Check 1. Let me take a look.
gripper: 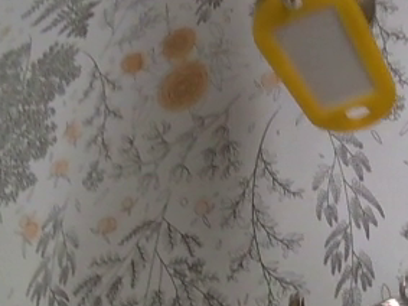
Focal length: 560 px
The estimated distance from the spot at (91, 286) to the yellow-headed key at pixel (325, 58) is 27.6 cm.
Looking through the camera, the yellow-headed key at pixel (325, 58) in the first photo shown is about 11.3 cm away.
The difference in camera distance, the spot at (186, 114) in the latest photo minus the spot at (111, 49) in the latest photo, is -6.7 cm.
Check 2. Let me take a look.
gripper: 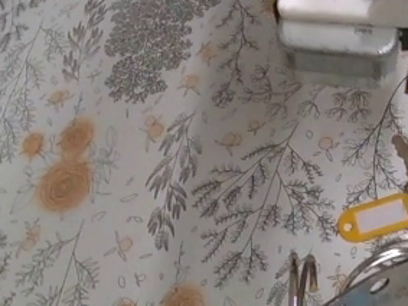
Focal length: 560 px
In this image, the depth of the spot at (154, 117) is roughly 43.2 cm.
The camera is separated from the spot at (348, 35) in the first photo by 10.8 cm.
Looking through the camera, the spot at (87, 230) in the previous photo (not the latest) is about 37.5 cm away.
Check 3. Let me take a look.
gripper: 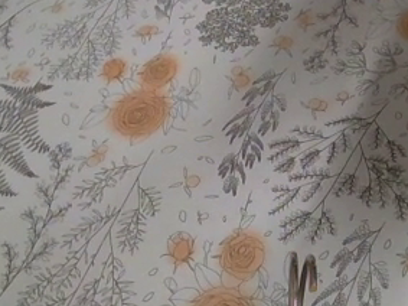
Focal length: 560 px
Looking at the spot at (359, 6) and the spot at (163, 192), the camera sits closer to the spot at (163, 192).
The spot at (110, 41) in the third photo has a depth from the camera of 47.7 cm.
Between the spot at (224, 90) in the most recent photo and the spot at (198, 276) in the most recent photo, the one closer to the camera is the spot at (198, 276) in the most recent photo.
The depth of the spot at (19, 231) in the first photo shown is 40.3 cm.
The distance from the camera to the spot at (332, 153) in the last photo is 35.6 cm.
